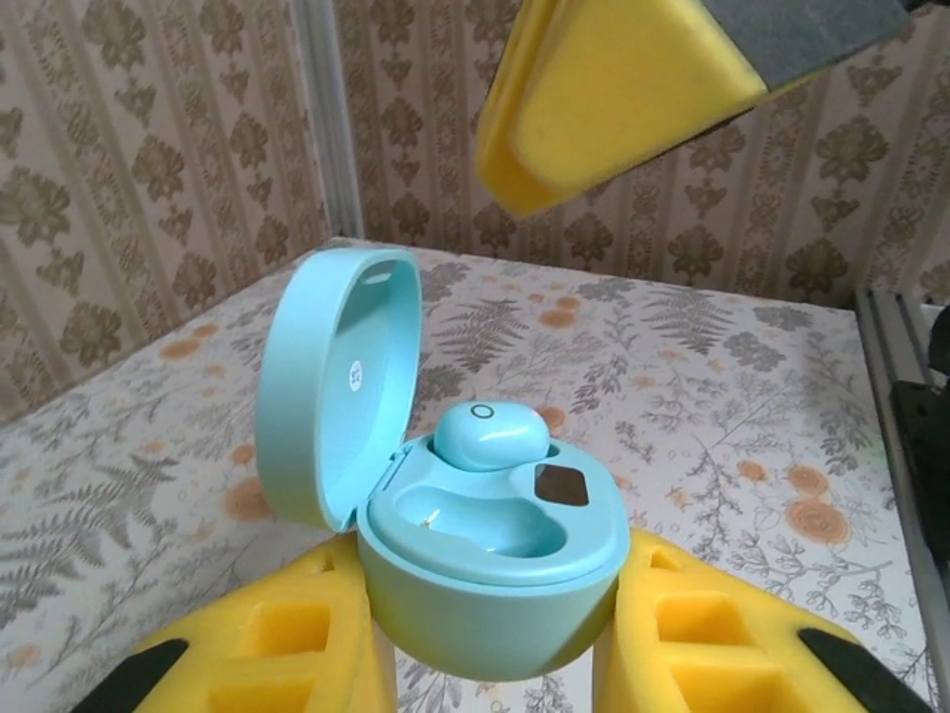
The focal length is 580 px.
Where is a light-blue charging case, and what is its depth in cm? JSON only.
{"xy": [493, 568], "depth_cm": 6.8}
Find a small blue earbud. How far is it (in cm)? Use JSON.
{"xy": [483, 437], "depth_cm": 9.8}
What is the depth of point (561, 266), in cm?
83.4
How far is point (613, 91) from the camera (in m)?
0.096
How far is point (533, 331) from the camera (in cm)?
62.4
